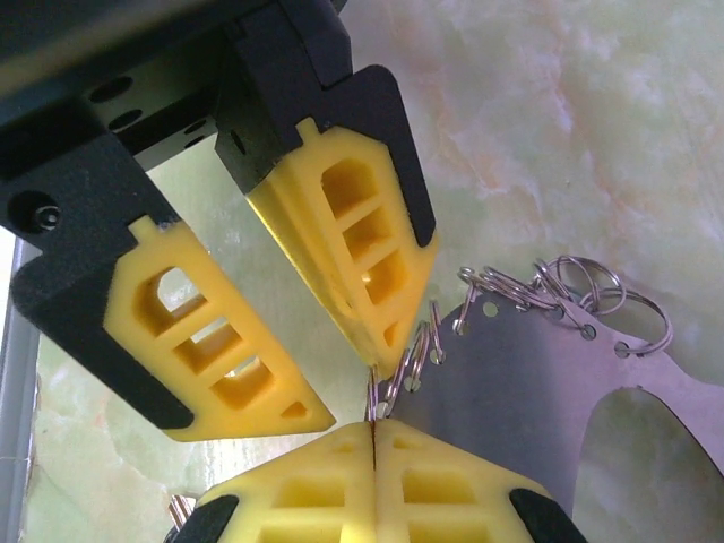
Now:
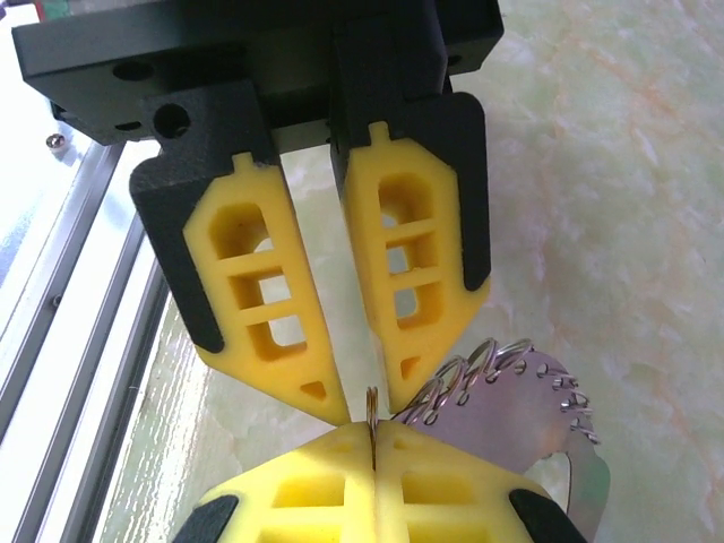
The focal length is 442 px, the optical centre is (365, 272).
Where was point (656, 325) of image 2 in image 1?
out of view
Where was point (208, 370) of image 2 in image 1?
[112, 400]
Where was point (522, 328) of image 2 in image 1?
[559, 210]
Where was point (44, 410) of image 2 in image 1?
out of view
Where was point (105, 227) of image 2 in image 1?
out of view
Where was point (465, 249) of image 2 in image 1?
moved
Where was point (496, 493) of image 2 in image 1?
on the gripper
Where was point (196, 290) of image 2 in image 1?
moved
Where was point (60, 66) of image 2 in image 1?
moved
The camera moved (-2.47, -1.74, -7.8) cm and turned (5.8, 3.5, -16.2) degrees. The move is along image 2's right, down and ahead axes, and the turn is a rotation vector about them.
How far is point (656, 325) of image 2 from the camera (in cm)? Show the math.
In image 1: out of view, so can't triangulate
Depth ≈ 23.3 cm
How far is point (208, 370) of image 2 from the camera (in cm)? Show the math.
In image 1: (112, 400)
Lens distortion: small
With the camera's turn undone = (112, 400) rotated by (-5.8, -3.5, 16.2) degrees = (33, 370)
Shift in x = 33 − 208 = -175 px
Pixels from centre = 33 − 365 = -332 px
Depth = (focal length × move right − pixels from centre × move ahead) / shift = (442 × (-2.47) − (-332) × (-7.8)) / (-175) = (-1091.74 − 2589.6) / (-175) = -3681.34 / (-175) = 21.0 cm
